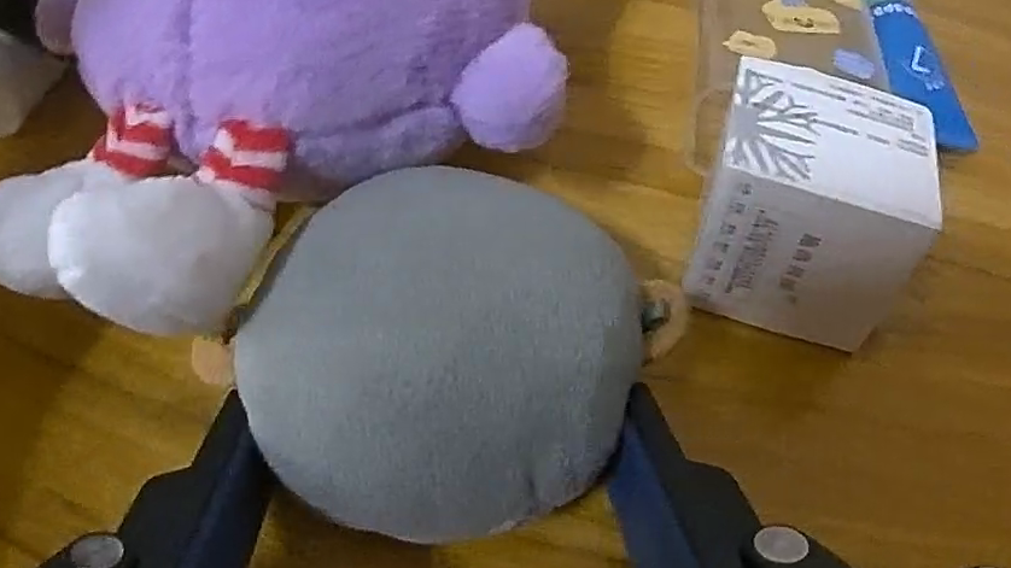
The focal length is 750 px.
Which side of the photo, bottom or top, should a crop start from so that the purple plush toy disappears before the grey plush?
top
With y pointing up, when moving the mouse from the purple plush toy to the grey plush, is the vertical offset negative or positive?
negative
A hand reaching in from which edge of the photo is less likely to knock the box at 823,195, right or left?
left
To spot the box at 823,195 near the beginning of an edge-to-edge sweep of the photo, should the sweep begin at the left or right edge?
right
